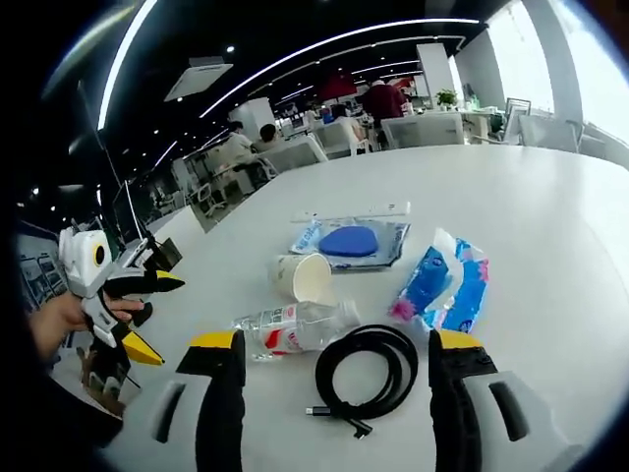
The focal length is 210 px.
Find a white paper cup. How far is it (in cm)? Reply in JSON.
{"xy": [300, 277], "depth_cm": 29.3}
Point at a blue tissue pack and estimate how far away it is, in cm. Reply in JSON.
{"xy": [442, 294], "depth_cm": 19.1}
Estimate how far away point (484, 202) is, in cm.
37.8
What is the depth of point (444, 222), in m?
0.370
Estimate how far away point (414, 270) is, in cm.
28.8
